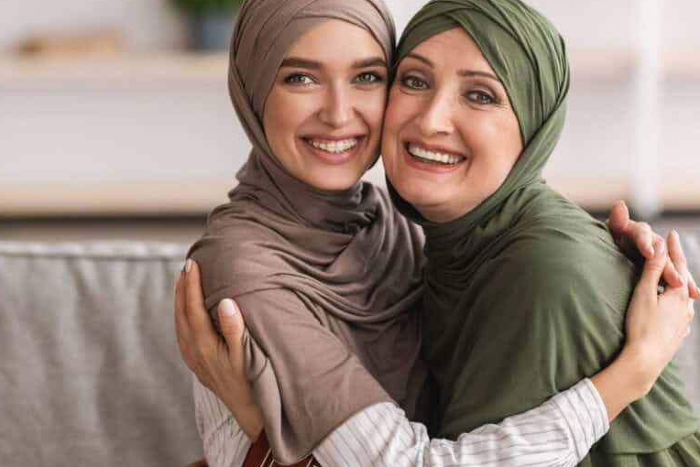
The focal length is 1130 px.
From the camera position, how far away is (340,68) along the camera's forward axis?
1.41 meters

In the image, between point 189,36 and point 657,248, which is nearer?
point 657,248

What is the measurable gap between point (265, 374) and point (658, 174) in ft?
14.2

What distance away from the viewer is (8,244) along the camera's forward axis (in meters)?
1.87

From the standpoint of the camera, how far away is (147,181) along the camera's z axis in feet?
17.6

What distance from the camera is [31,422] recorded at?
1742 millimetres

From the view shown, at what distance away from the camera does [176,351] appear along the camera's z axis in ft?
5.85

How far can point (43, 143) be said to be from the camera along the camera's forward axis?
5.53 m

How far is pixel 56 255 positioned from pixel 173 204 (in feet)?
10.6

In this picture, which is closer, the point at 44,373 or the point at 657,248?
the point at 657,248

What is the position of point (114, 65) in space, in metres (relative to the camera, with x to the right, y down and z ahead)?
(-1.03, -0.74, 5.03)

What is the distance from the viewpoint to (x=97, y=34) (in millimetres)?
5290

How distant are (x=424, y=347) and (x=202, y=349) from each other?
31 centimetres

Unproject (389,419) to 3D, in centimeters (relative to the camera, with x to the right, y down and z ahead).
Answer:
(4, 21, 126)

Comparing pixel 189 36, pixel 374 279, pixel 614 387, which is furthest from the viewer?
pixel 189 36

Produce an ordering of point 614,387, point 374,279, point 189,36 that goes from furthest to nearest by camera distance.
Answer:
point 189,36 > point 374,279 > point 614,387

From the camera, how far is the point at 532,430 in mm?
1232

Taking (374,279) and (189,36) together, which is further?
(189,36)

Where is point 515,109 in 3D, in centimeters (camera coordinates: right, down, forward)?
(20, -15, 135)

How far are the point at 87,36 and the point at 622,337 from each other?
4.33 metres

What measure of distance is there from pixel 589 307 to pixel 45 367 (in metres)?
0.90

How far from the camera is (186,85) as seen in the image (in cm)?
542

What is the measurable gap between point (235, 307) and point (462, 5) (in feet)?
1.47
